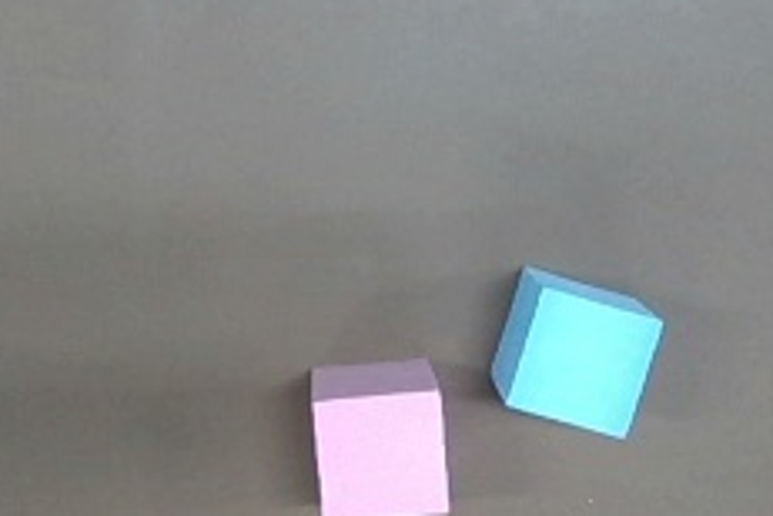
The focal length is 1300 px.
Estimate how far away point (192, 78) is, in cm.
64.9
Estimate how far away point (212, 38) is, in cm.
64.7
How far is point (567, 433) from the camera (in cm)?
67.1
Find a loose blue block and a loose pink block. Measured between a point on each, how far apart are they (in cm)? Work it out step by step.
Loose blue block: pixel (577, 346), depth ≈ 61.1 cm
Loose pink block: pixel (379, 440), depth ≈ 60.8 cm
Difference in the image plane ≈ 10.3 cm
Depth difference = 61.1 − 60.8 = 0.3 cm
Total distance = √(difference in the image plane² + depth difference²) = √(10.3² + 0.3²) = 10.3 cm
